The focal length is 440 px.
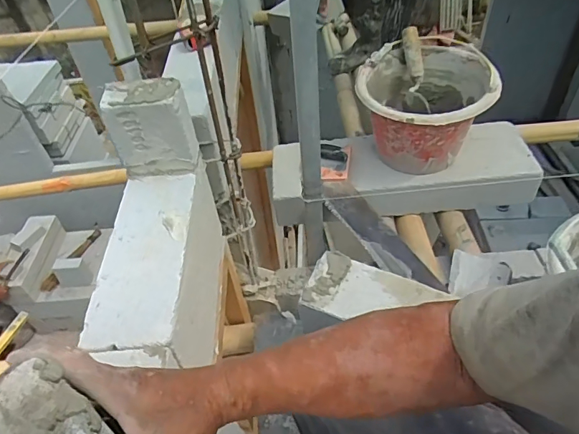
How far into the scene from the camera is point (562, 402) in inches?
11.27

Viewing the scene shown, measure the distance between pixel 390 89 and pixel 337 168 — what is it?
0.231m

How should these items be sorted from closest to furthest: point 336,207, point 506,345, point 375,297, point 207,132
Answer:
point 506,345 < point 375,297 < point 207,132 < point 336,207

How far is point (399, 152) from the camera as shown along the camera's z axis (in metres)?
0.967

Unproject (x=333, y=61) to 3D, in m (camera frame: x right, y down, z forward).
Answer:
(0.158, -0.562, 1.557)

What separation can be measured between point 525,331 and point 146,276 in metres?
0.377

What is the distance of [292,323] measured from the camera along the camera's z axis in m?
0.816

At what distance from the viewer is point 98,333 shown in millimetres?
449

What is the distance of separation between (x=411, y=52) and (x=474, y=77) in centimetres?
16.0

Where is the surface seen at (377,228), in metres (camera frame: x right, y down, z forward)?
(0.174, 0.022, 0.867)

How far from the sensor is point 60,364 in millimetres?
297

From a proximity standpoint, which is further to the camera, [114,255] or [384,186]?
[384,186]

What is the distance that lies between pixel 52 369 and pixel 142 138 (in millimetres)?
350

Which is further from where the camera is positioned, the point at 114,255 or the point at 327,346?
the point at 114,255

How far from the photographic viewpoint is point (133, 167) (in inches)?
23.94

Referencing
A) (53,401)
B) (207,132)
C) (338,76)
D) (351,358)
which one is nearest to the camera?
(53,401)

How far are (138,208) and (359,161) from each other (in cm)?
60.5

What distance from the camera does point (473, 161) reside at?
39.75 inches

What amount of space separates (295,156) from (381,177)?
207 mm

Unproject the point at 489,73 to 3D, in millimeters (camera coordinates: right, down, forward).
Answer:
(414, -300, 910)

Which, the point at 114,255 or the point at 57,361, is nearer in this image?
the point at 57,361

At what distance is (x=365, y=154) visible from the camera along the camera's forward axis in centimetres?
106.6

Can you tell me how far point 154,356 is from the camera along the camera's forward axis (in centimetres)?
42.9
